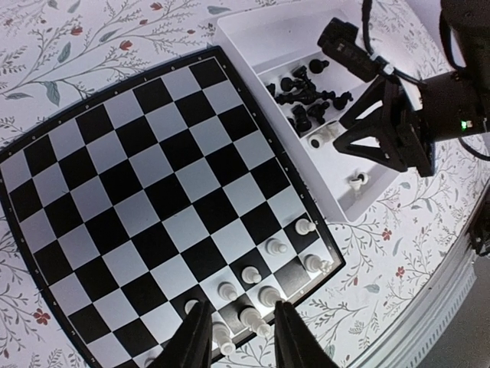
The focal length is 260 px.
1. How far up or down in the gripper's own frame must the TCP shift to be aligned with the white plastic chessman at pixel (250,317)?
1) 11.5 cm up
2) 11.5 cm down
2
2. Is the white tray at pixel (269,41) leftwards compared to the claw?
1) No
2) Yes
1
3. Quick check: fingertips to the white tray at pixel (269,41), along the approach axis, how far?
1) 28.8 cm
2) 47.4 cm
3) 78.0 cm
1
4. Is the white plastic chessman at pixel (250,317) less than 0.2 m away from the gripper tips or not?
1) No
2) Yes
2
